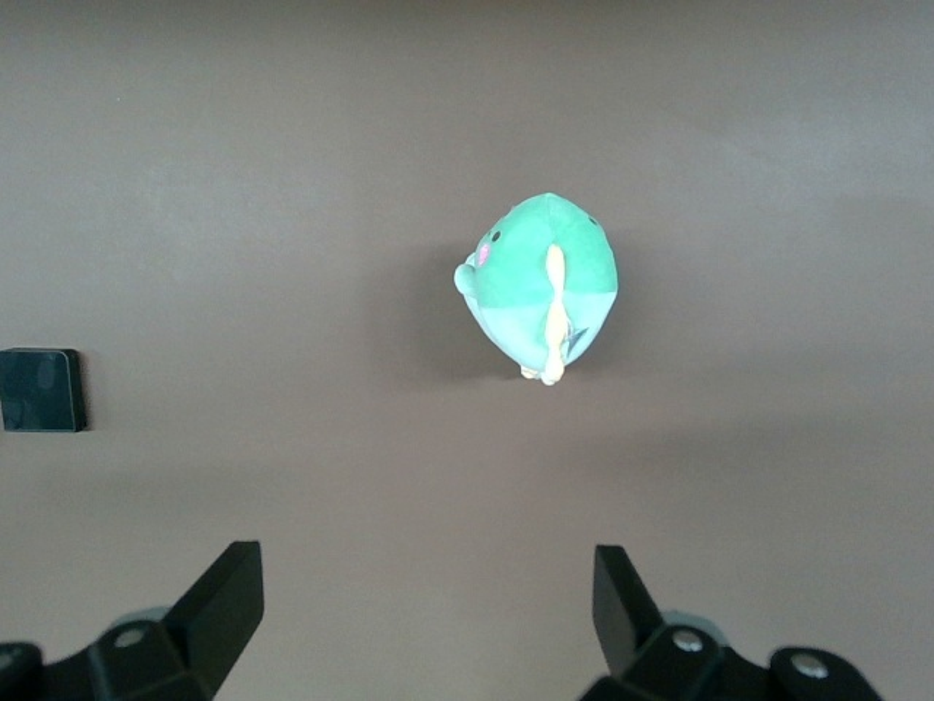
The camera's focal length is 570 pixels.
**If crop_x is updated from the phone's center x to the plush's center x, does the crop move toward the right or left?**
Right.

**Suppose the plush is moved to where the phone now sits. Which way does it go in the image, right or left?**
Left.

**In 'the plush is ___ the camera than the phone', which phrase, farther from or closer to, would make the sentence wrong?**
Farther from.

